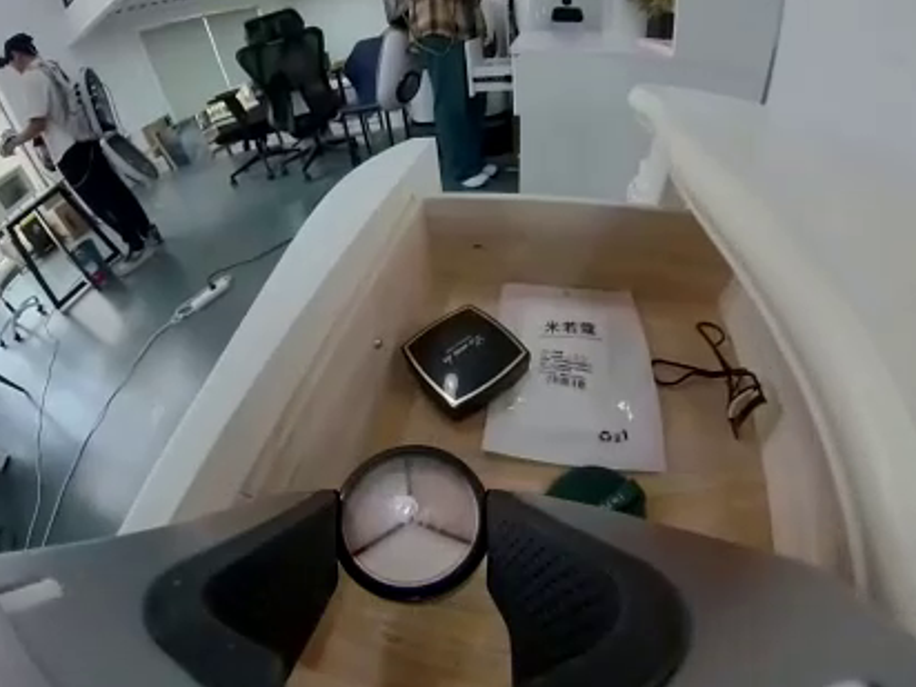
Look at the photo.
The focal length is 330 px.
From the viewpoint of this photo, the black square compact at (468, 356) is 22.0 cm away.
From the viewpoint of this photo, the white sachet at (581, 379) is 21.0 cm away.
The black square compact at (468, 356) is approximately 7.3 cm in width.
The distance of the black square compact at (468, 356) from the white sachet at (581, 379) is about 7.9 cm.
